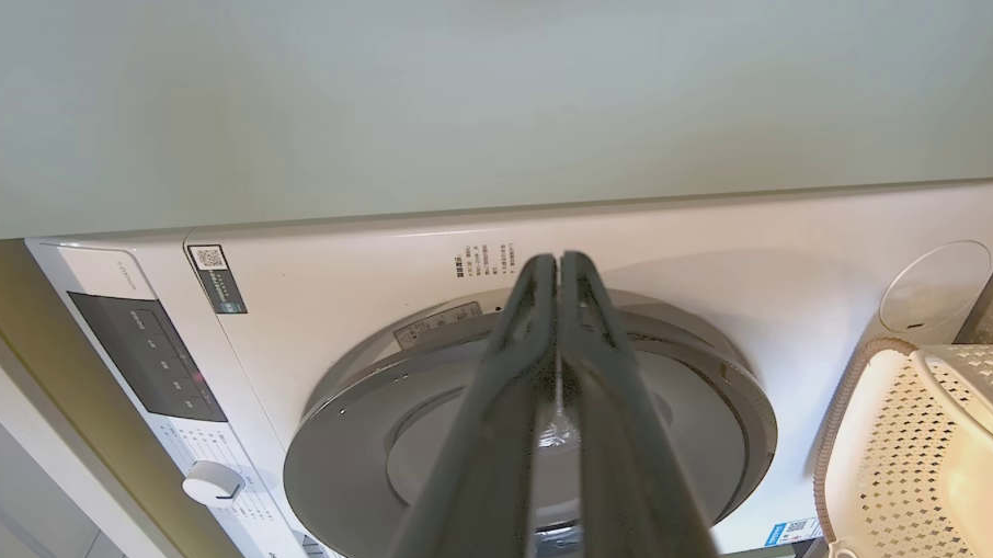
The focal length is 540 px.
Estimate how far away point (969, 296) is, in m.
0.506
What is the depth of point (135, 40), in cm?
28.9
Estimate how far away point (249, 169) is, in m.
0.339
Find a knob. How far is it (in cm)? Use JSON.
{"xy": [212, 485], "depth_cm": 49.4}
